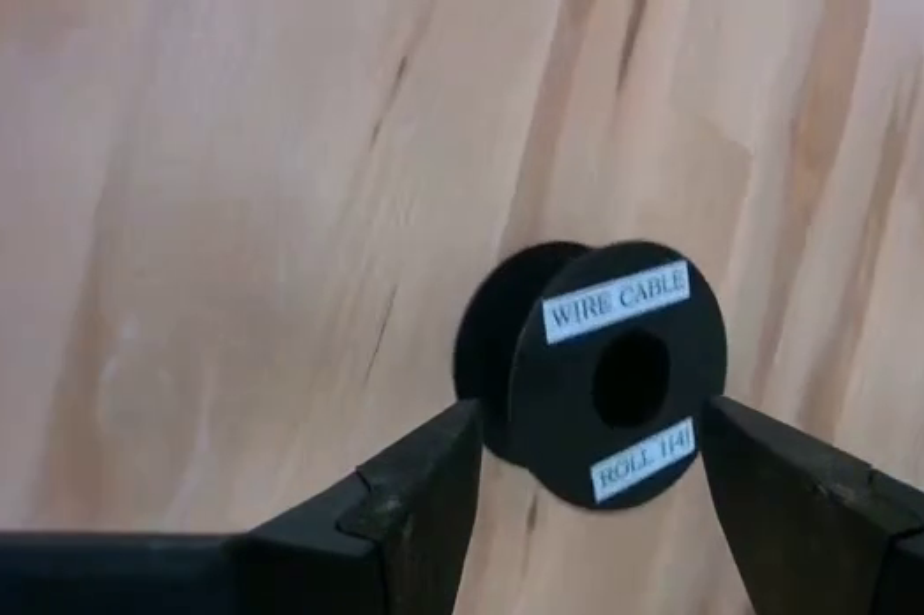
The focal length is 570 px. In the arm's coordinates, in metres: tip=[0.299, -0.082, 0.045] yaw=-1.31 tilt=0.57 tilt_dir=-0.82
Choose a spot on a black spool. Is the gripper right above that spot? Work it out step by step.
Black spool: at (616, 374)
Spot straight below the gripper: (529, 399)
Offset right in the image ≈ 0.029 m
Offset up in the image ≈ 0.001 m
Image right, in the arm's axes = (cos(yaw), sin(yaw)) = (cos(-1.31), sin(-1.31)) = (0.258, -0.966)
Image up, in the arm's axes = (-sin(yaw), cos(yaw)) = (0.966, 0.258)
Move = offset right × image right + offset up × image up = 0.029 × (0.258, -0.966) + 0.001 × (0.966, 0.258) = (0.008, -0.028) m
Target = tip + move = (0.299, -0.082) + (0.008, -0.028) = (0.307, -0.110) m
Length of the move = √(0.008² + (-0.028)²) = 0.029 m
Lined up (within 0.02 m)? 0.029 ≥ 0.02, so no
